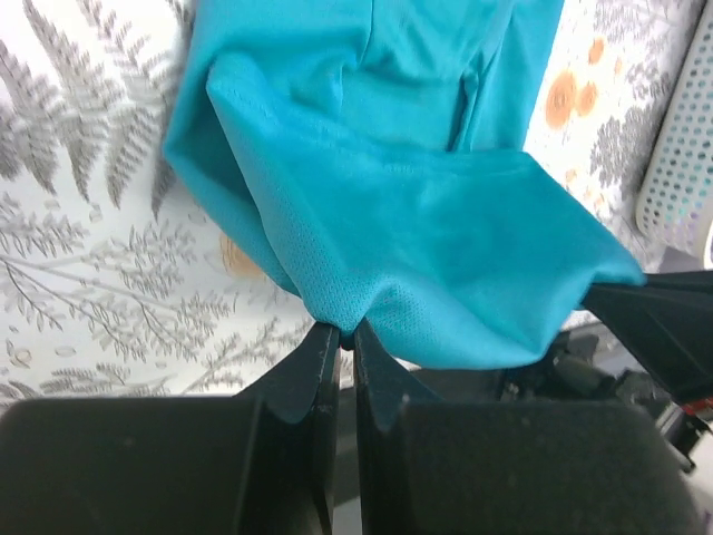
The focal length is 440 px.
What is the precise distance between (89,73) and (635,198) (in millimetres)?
553

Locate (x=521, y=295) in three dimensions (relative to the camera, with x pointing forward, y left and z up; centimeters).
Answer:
(22.6, -9.0, -1.3)

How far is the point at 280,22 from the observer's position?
0.198 meters

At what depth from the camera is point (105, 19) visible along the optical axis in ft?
0.572

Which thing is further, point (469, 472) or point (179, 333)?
point (179, 333)

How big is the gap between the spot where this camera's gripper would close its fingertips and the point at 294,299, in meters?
0.131

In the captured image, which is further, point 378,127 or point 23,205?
point 378,127

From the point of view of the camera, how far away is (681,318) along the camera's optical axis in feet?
0.756

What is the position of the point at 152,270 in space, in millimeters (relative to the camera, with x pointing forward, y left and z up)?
(219, 99, 1)

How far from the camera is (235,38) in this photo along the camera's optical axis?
0.191m

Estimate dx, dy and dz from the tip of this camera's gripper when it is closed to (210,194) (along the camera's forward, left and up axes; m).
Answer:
(0.046, 0.060, 0.052)

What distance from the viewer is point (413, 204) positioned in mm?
262

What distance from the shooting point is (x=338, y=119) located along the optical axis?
24.0 centimetres

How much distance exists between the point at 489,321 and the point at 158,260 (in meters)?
0.168

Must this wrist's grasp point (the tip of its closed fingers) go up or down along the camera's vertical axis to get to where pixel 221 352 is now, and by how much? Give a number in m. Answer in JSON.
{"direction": "down", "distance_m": 0.030}

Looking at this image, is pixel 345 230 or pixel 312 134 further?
pixel 312 134

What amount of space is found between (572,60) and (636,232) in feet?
0.936

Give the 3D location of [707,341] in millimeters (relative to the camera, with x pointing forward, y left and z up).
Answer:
(230, -192, -37)

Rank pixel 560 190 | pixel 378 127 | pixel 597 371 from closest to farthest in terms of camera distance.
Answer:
pixel 378 127
pixel 560 190
pixel 597 371

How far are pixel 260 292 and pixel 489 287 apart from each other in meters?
0.130

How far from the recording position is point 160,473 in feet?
0.100

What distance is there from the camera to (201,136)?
0.201 metres

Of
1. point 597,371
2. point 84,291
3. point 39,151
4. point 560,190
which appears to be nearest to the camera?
point 39,151

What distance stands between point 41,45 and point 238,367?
18.5 centimetres

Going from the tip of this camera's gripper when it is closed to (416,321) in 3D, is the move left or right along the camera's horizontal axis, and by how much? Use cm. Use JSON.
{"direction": "right", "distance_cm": 2.6}

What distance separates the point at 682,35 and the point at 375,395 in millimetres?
561

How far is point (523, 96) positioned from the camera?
0.310 meters
